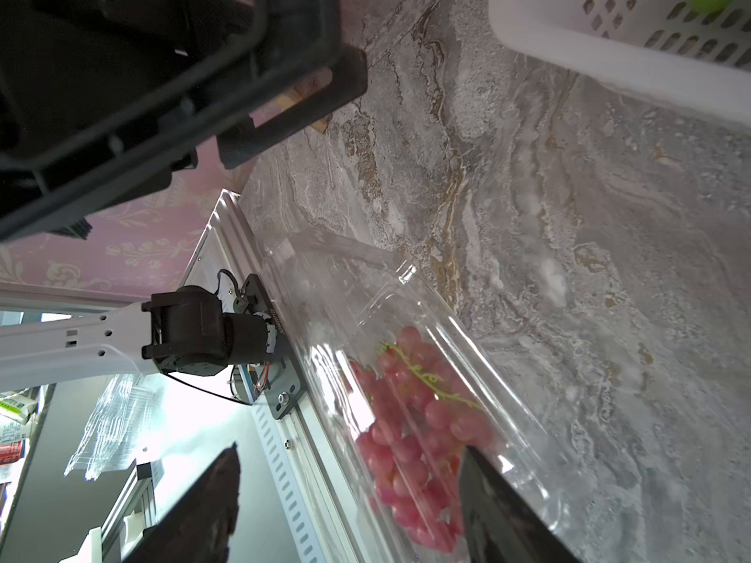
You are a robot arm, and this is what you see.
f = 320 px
Query: Turning the picture 90 degrees anticlockwise into portrait, which half would hold the white basket at x=661, y=34, the bottom or top?
Result: top
Query: Someone facing the camera is told to glance toward the white basket at x=661, y=34. With 12 o'clock straight ahead, should they glance nearer 9 o'clock or 3 o'clock?
Result: 9 o'clock
